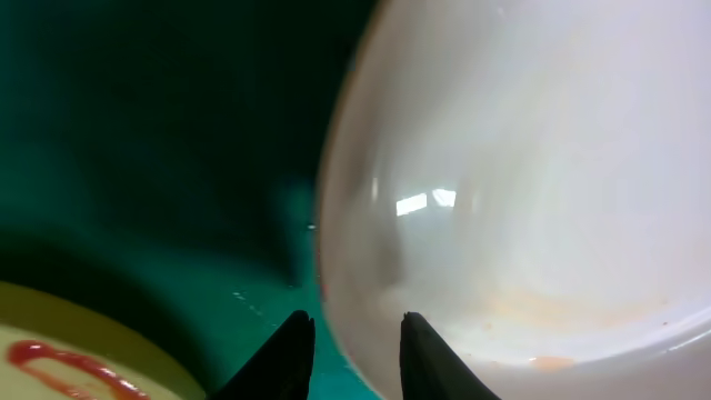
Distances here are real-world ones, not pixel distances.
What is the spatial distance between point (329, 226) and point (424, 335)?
32 millimetres

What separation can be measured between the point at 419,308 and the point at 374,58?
0.063 metres

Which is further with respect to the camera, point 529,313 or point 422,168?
point 529,313

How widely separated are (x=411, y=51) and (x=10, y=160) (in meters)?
0.088

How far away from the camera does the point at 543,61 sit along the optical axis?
7.0 centimetres

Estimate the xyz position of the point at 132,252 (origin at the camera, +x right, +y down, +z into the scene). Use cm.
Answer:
(-5.8, 1.3, 9.2)

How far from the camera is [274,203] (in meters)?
0.090

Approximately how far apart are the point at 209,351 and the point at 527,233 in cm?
10.1

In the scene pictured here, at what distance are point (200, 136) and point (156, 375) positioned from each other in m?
0.073

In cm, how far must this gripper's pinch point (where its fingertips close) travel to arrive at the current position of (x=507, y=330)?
4.5

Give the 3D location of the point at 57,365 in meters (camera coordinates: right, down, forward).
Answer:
(-0.086, 0.047, 0.102)

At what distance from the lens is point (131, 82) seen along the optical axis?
7.2cm

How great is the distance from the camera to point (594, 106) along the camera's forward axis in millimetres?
74

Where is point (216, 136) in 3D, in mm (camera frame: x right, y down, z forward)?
(-31, -14, 80)

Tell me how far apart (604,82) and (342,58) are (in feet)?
0.174

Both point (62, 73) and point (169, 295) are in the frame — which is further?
point (169, 295)

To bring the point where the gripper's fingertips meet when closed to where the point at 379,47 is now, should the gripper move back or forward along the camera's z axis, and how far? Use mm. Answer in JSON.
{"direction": "back", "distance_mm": 26}

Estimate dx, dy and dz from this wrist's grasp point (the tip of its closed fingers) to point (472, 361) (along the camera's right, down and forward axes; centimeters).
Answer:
(3.5, 1.4, 1.2)

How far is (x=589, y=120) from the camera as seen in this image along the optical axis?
0.075m

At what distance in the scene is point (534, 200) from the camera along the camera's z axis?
3.32 inches

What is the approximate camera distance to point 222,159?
83 millimetres

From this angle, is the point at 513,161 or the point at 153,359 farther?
the point at 153,359

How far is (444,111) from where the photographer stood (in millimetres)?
74

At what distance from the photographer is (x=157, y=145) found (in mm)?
79

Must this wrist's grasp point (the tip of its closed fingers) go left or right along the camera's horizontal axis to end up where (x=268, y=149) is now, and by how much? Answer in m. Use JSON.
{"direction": "left", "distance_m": 0.020}
